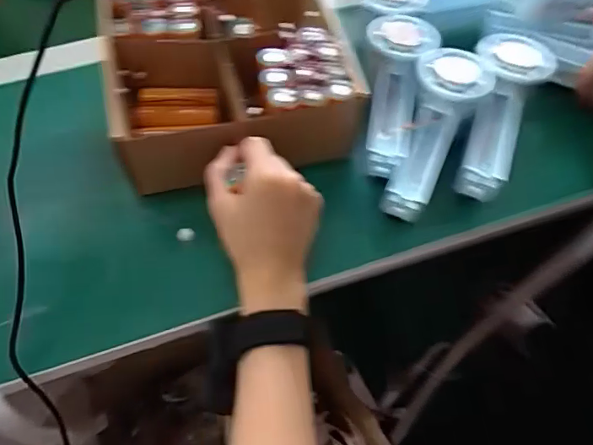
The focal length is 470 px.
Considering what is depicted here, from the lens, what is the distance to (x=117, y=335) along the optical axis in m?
0.34

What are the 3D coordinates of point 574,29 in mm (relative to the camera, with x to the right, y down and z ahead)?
(260, -182, 454)

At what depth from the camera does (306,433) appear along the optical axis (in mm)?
300

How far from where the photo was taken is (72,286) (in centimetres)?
35.5

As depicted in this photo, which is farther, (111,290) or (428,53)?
(428,53)

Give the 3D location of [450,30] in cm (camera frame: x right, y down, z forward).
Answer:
(15.8, -19.8, 49.0)

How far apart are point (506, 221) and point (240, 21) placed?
10.97 inches

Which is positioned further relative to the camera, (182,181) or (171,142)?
(182,181)

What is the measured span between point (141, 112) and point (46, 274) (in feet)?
0.52

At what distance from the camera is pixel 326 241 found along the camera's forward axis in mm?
413

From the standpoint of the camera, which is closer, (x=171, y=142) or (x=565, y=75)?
(x=171, y=142)

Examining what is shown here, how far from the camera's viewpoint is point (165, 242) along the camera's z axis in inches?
14.70

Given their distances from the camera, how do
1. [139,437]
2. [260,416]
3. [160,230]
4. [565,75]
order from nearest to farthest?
[260,416]
[160,230]
[565,75]
[139,437]

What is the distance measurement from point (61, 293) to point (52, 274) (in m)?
0.02

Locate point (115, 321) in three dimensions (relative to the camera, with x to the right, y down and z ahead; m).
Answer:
(-0.134, 0.073, 0.342)

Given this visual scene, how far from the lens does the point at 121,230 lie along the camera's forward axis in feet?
1.24

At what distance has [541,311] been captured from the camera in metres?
0.57

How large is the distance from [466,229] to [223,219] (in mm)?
202

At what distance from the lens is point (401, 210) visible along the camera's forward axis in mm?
377

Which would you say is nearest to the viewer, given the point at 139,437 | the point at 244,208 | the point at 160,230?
the point at 244,208

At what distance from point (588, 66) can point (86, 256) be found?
460mm

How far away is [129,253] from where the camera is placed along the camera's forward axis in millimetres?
370

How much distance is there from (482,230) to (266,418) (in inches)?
9.04
